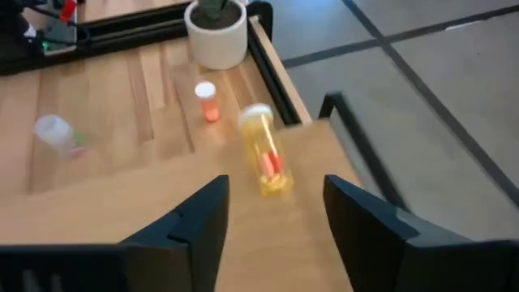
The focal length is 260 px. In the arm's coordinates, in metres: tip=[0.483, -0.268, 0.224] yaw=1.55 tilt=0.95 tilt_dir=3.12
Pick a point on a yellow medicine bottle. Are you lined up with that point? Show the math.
Yellow medicine bottle: pixel (267, 154)
Going straight down, the gripper lands at: (270, 238)
Error right in the picture ~ -0.002 m
Error up in the picture ~ 0.058 m
Picture right, in the arm's axes = (cos(yaw), sin(yaw)) = (cos(1.55), sin(1.55)) = (0.021, 1.000)
Picture up, in the arm's axes = (-sin(yaw), cos(yaw)) = (-1.000, 0.021)
Move = error right * picture right + error up * picture up = -0.002 * (0.021, 1.000) + 0.058 * (-1.000, 0.021) = (-0.058, -0.001) m
New position = tip + move = (0.483, -0.268) + (-0.058, -0.001) = (0.425, -0.269) m
Length of the move = sqrt((-0.058)**2 + (-0.001)**2) = 0.058 m
Lined up (within 0.02 m)? 0.058 >= 0.02, so no
